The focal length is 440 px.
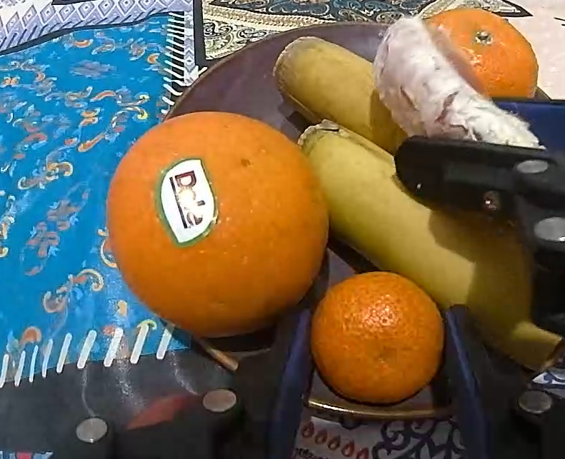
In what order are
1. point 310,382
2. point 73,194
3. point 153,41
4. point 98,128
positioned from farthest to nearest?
point 153,41
point 98,128
point 73,194
point 310,382

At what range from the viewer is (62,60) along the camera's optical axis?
26.1cm

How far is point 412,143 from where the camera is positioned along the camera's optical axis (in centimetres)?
11.5

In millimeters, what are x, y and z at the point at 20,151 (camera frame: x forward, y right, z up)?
(199, -141, 37)

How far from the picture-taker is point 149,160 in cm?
11.0

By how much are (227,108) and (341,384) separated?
0.426ft

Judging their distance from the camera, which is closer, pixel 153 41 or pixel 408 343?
pixel 408 343

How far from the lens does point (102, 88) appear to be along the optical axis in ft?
0.751

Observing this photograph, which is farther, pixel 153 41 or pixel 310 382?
pixel 153 41

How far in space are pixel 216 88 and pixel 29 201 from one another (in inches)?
4.06

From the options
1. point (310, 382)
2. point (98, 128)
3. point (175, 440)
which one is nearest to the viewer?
point (175, 440)

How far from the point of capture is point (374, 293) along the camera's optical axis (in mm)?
111

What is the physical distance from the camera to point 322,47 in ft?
0.574

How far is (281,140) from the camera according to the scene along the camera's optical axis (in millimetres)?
127

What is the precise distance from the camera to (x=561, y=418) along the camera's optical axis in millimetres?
62

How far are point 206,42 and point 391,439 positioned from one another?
0.831 feet

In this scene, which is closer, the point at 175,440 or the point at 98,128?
the point at 175,440

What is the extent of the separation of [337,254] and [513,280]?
6.8cm

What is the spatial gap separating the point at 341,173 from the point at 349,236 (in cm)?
2.1

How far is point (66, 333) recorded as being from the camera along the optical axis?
0.486 feet

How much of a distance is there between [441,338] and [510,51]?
12.7 centimetres

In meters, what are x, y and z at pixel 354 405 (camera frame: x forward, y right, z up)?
(0.120, 0.019, -0.051)

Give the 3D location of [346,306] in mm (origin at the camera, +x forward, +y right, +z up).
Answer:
(111, 16, -20)
